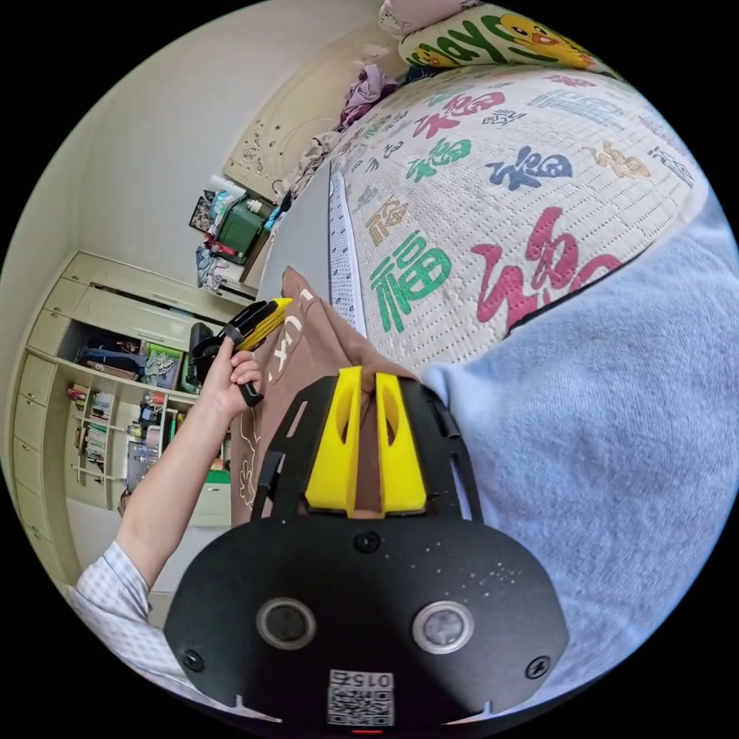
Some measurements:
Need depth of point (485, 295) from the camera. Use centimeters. ~13.8 cm
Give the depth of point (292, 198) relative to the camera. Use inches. ~37.1 in
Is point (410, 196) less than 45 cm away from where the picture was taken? Yes
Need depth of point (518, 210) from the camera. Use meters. ~0.122 m
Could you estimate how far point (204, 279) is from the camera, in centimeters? ~136.2 cm
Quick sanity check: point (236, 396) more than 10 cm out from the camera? Yes
